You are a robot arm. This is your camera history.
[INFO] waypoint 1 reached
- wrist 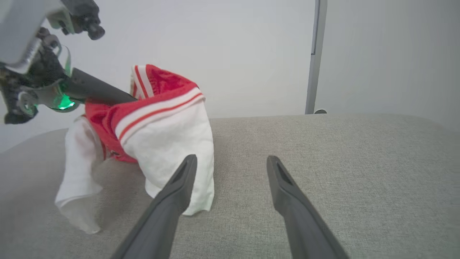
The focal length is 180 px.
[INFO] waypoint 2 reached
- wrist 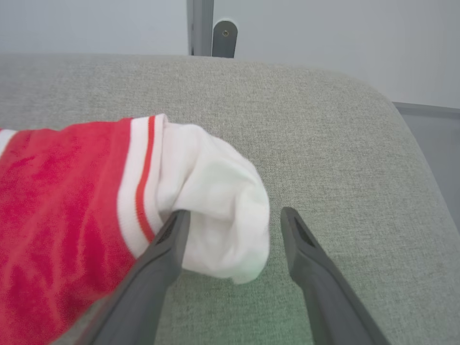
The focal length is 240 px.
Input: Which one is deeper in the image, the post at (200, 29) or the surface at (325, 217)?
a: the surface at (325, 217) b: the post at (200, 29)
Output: b: the post at (200, 29)
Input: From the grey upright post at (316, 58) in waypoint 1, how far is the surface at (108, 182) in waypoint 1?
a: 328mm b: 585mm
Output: b: 585mm
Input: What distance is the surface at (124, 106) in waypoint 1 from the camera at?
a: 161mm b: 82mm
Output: a: 161mm
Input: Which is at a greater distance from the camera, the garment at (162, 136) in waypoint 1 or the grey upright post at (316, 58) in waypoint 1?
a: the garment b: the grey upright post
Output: b: the grey upright post
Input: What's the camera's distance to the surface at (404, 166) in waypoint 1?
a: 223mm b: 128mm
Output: a: 223mm
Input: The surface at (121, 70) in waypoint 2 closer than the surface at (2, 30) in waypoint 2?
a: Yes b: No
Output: a: Yes
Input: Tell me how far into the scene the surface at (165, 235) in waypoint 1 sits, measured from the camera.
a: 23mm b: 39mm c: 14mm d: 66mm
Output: d: 66mm
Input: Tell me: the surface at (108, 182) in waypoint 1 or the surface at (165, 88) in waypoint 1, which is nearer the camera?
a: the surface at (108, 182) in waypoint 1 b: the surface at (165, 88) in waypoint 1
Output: b: the surface at (165, 88) in waypoint 1
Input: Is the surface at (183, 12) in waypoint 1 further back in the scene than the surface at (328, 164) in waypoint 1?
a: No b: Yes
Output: b: Yes
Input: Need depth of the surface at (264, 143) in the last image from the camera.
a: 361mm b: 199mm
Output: b: 199mm
